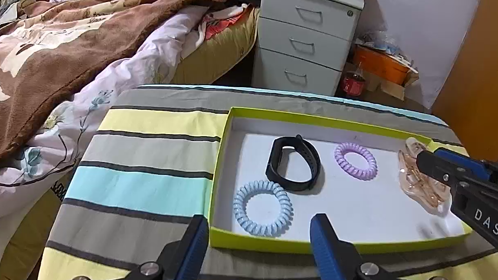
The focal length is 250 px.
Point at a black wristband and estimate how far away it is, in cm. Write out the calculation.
Location: (301, 146)
Opposite edges: (269, 156), (320, 170)
Apparent size = sqrt((320 - 269)^2 + (170 - 156)^2) = 53 px
True size: about 5.3 cm
Distance = focal length * true size / apparent size = 250 * 5.3 / 53 = 25.0 cm
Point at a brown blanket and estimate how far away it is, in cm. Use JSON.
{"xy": [61, 54], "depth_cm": 47.1}
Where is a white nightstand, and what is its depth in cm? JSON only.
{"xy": [308, 23], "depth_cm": 86.3}
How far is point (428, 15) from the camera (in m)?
0.960
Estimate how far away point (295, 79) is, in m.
1.057
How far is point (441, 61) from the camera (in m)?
1.075
